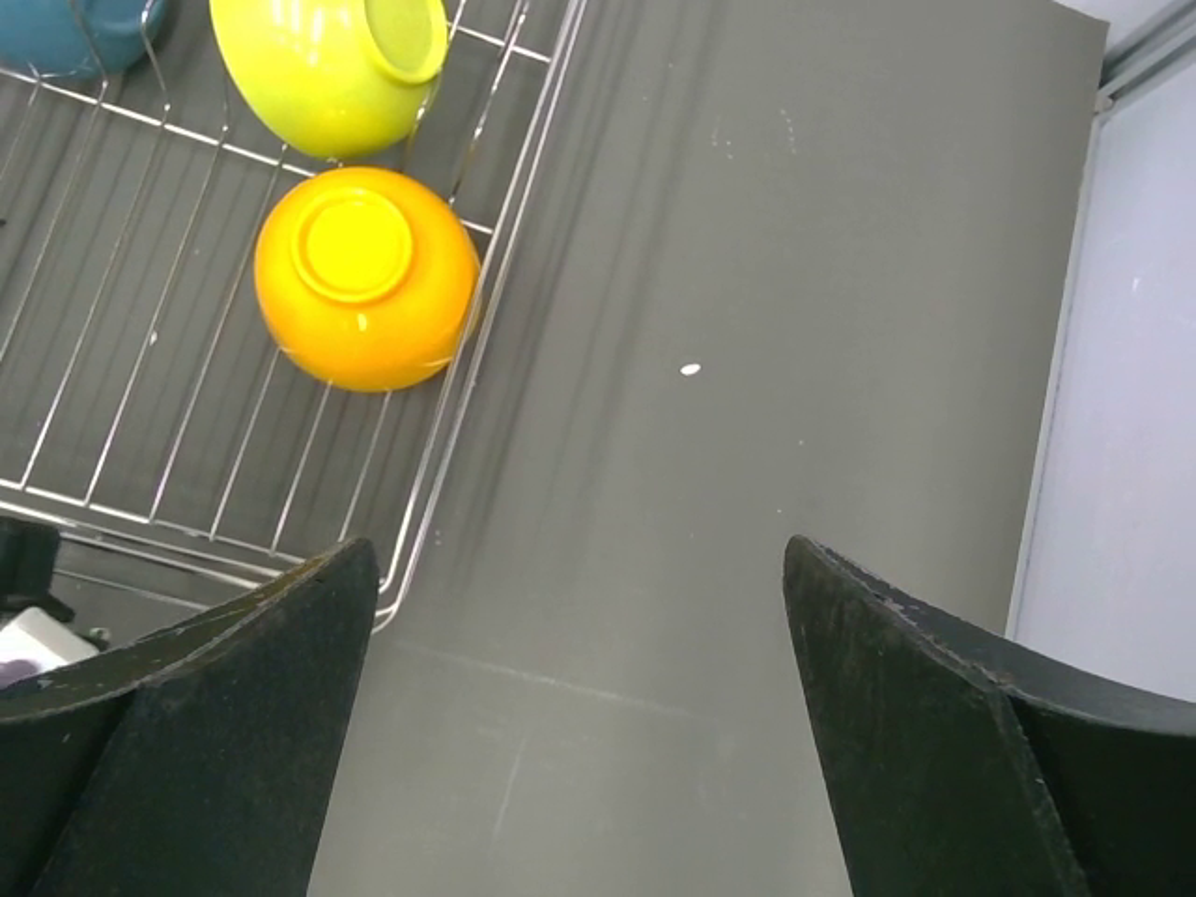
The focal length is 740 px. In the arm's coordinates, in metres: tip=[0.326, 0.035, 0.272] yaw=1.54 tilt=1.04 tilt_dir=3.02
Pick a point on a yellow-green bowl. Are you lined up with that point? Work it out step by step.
Yellow-green bowl: at (337, 75)
Spot straight below the gripper: (507, 567)
Offset right in the picture ≈ -0.086 m
Offset up in the picture ≈ 0.209 m
Picture right, in the arm's axes = (cos(yaw), sin(yaw)) = (cos(1.54), sin(1.54)) = (0.031, 1.000)
Picture up, in the arm's axes = (-sin(yaw), cos(yaw)) = (-1.000, 0.031)
Move = offset right * picture right + offset up * picture up = -0.086 * (0.031, 1.000) + 0.209 * (-1.000, 0.031) = (-0.212, -0.080) m
New position = tip + move = (0.326, 0.035) + (-0.212, -0.080) = (0.114, -0.045) m
Length of the move = sqrt((-0.212)^2 + (-0.080)^2) = 0.227 m
Lined up (within 0.02 m)? 0.227 >= 0.02, so no
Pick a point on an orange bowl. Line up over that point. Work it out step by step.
Orange bowl: at (365, 277)
Spot straight below the gripper: (507, 567)
Offset right in the picture ≈ -0.072 m
Offset up in the picture ≈ 0.126 m
Picture right, in the arm's axes = (cos(yaw), sin(yaw)) = (cos(1.54), sin(1.54)) = (0.031, 1.000)
Picture up, in the arm's axes = (-sin(yaw), cos(yaw)) = (-1.000, 0.031)
Move = offset right * picture right + offset up * picture up = -0.072 * (0.031, 1.000) + 0.126 * (-1.000, 0.031) = (-0.128, -0.068) m
New position = tip + move = (0.326, 0.035) + (-0.128, -0.068) = (0.198, -0.033) m
Length of the move = sqrt((-0.128)^2 + (-0.068)^2) = 0.145 m
Lined up before moving (within 0.02 m)? 0.145 >= 0.02, so no
